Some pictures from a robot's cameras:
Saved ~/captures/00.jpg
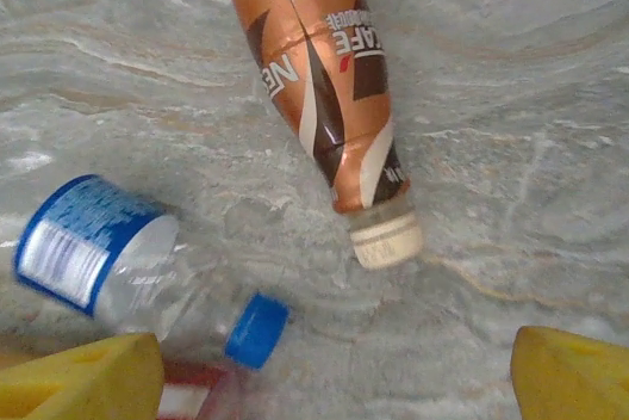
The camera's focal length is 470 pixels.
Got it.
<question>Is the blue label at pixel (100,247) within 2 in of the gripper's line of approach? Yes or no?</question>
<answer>no</answer>
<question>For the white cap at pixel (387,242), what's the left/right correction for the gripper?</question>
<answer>right 0.9 in</answer>
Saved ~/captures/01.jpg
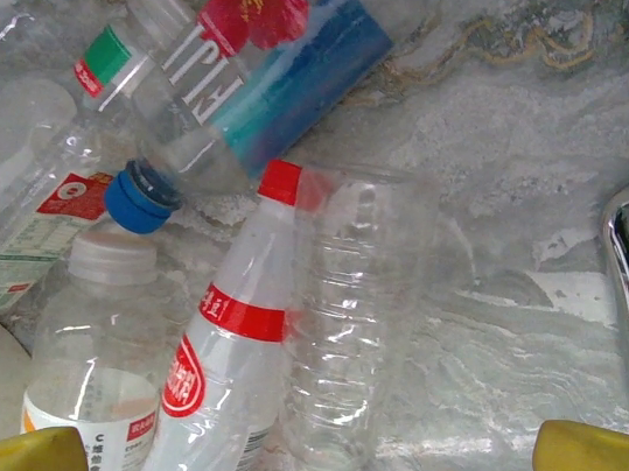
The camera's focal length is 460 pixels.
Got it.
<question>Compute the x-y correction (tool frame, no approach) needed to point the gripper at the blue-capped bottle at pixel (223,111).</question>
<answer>left 1.3 in; up 2.1 in</answer>
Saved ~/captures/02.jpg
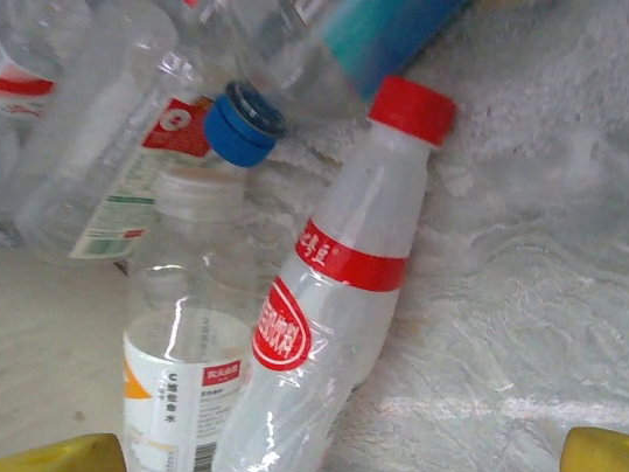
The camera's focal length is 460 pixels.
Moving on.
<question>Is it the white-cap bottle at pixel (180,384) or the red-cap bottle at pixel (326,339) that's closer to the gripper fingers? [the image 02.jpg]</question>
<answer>the red-cap bottle</answer>
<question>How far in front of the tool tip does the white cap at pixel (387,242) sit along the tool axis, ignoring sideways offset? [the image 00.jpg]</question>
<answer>3.9 in</answer>
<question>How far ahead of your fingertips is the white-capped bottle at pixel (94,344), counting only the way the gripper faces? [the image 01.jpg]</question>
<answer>5.1 in</answer>
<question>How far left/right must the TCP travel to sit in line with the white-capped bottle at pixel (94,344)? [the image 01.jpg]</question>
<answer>left 4.3 in</answer>
